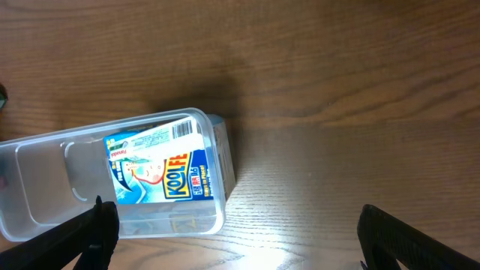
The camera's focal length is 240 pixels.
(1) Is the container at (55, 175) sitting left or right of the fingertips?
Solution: left
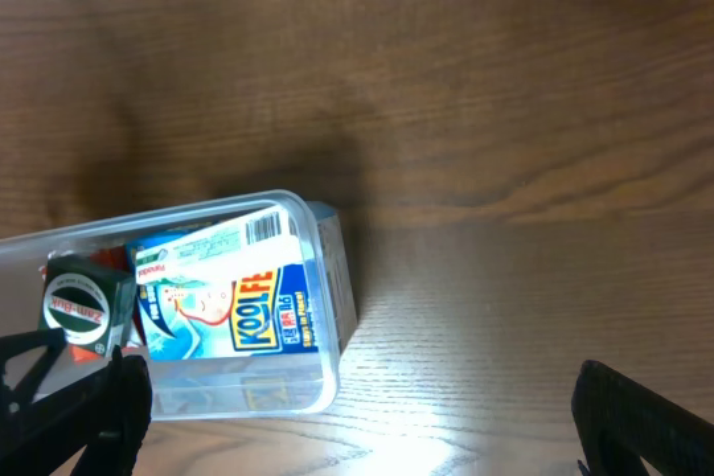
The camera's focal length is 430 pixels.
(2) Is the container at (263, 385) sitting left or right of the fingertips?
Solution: left
